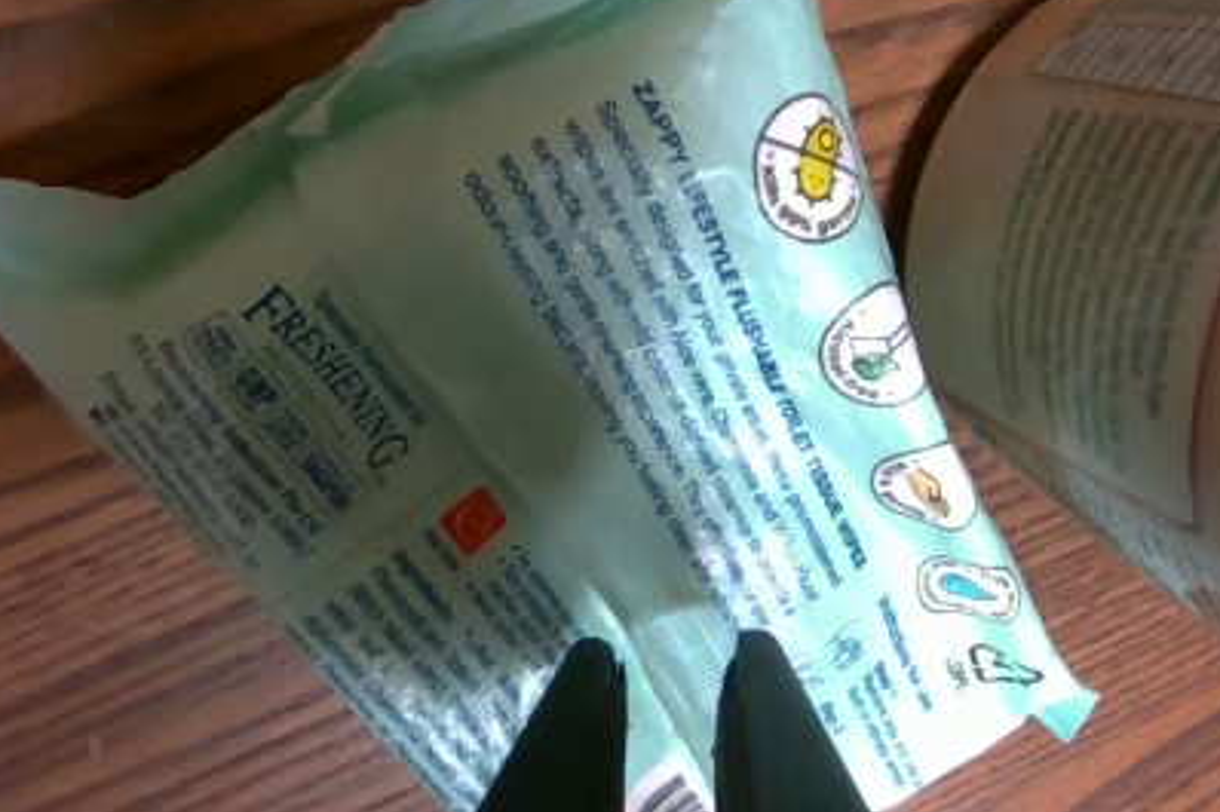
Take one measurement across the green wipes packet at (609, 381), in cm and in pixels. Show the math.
Physical size: about 6.6 cm
Opposite edges: (200, 542), (890, 271)
Apparent size = sqrt((890 - 200)^2 + (542 - 271)^2) = 741 px
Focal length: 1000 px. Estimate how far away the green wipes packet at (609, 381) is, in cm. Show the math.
Distance = focal length * physical size / apparent size = 1000 * 6.6 / 741 = 8.9 cm
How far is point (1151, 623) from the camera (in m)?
0.155
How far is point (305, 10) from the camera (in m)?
0.095
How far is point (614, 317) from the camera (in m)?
0.086
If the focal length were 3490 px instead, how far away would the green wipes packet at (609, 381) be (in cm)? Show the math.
Distance = focal length * physical size / apparent size = 3490 * 6.6 / 741 = 31.1 cm
